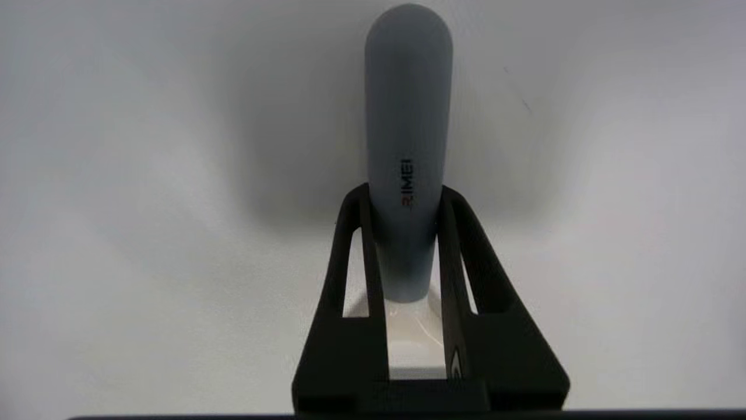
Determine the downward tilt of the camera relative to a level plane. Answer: Around 71 deg
